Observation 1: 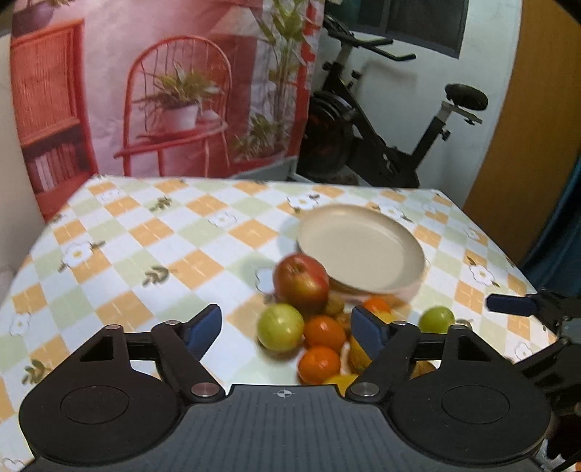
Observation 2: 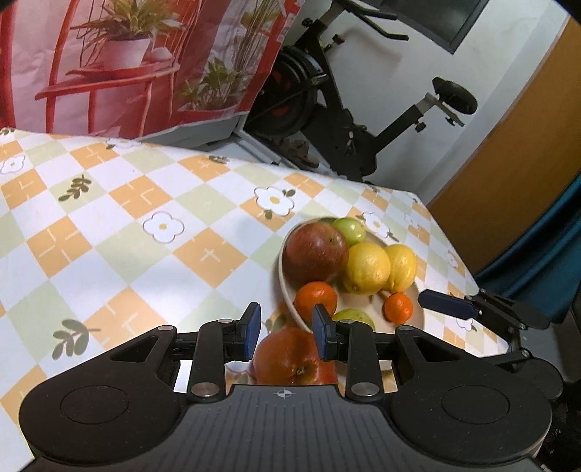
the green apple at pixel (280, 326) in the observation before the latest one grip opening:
4.6 centimetres
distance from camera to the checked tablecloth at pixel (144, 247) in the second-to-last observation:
34.9 centimetres
